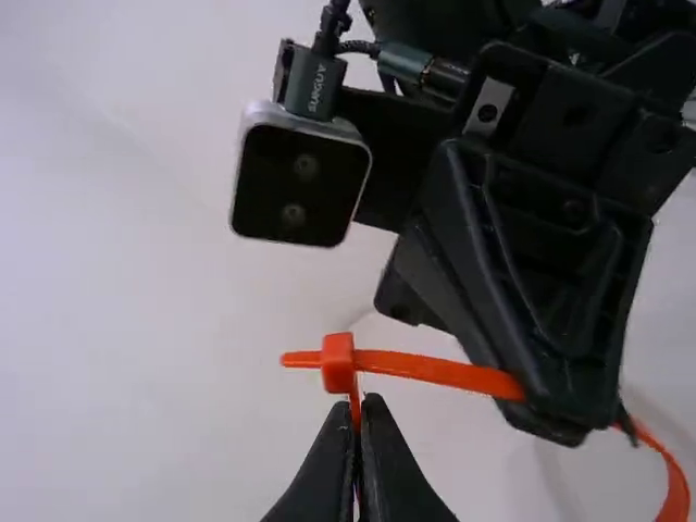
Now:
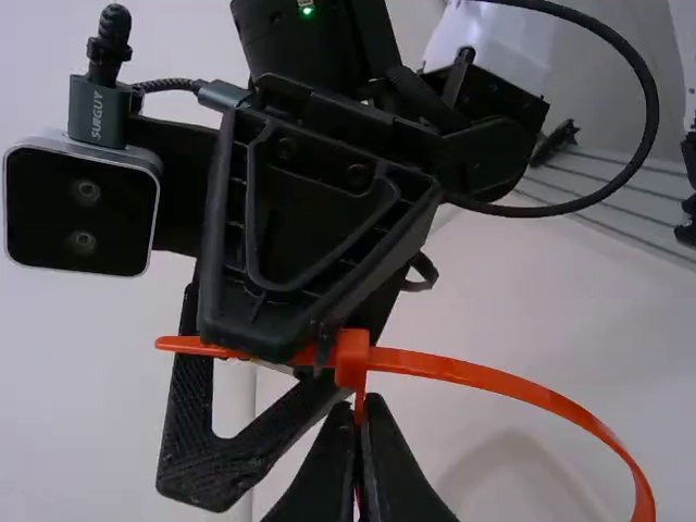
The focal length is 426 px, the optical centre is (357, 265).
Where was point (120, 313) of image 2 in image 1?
[230, 275]
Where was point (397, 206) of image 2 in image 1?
moved
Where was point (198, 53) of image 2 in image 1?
[291, 25]
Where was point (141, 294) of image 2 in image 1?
[246, 257]
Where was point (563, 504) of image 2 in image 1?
[676, 456]
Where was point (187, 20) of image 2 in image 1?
out of view
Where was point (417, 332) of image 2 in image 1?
hidden
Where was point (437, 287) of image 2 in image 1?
hidden
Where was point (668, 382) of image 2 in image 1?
out of view
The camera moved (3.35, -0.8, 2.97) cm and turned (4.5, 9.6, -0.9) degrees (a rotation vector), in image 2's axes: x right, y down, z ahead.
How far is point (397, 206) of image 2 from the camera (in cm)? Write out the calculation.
In image 1: it moved, so can't triangulate
Estimated depth ≈ 11.2 cm
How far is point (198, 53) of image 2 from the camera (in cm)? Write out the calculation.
In image 1: (291, 25)
Lens distortion: small
Without the rotation = (291, 25) rotated by (-4.5, -9.6, 0.9) degrees = (223, 57)
Parallax in x = 223 - 198 = 25 px
Pixels from centre = 223 - 357 = -134 px
Depth = (focal length · move right - pixels from centre · move ahead) / parallax = (426 · 3.35 - (-134) · 2.97) / 25 = (1427.1 - (-397.98)) / 25 = 1825.08 / 25 = 73.0 cm
